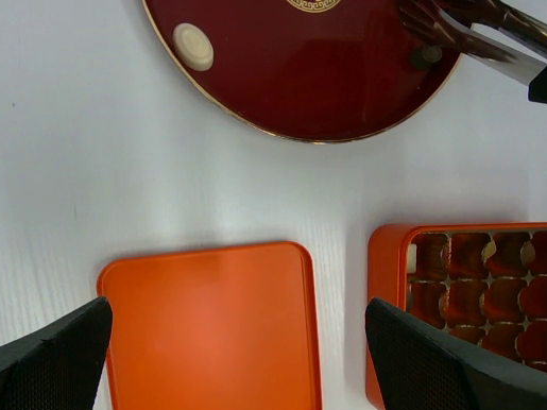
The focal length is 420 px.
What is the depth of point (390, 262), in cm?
35.8
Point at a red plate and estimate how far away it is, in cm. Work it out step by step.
Location: (306, 71)
Opposite edges: (183, 71), (451, 71)
Span in the image = 451 - 183 = 268 px
Actual span ~ 23.7 cm
Depth = focal length * actual span / span in the image = 420 * 23.7 / 268 = 37.1 cm
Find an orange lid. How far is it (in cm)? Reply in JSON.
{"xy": [215, 358], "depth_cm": 37.1}
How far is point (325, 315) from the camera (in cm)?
39.1
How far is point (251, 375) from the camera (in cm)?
38.0
